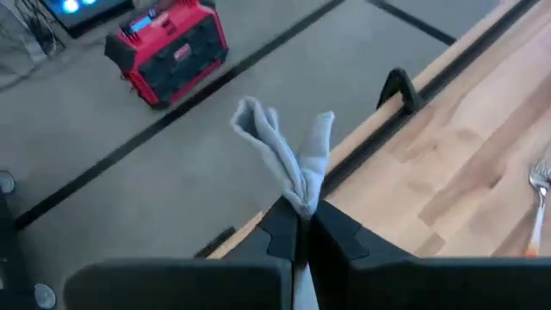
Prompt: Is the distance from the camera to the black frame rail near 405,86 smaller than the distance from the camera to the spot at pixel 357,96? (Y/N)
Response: Y.

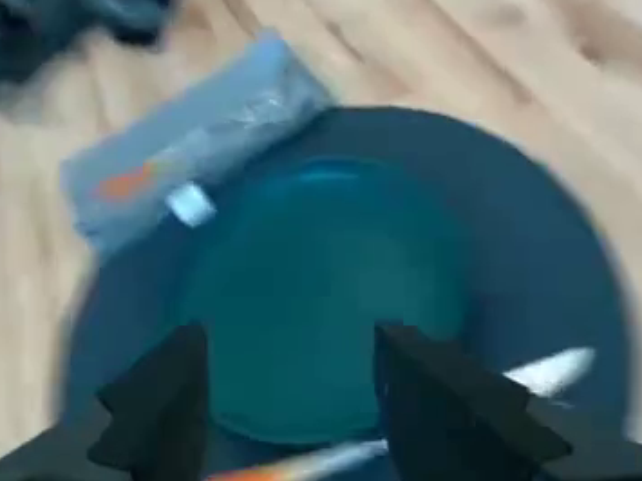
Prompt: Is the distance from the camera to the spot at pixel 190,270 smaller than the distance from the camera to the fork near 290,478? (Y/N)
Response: N.

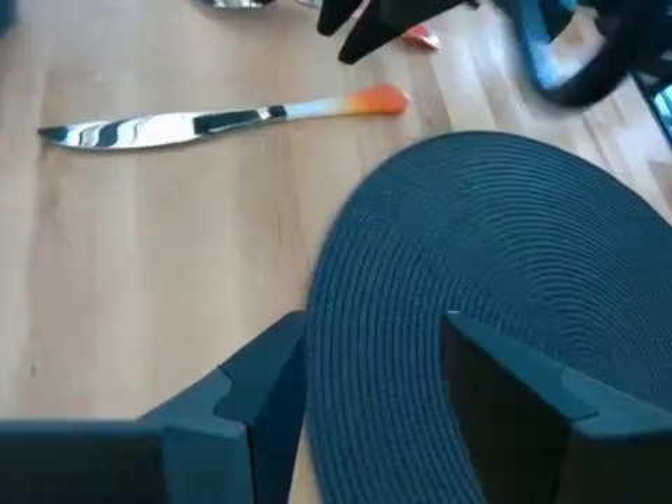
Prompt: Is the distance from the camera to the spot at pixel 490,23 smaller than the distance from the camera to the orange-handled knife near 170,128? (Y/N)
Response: N.

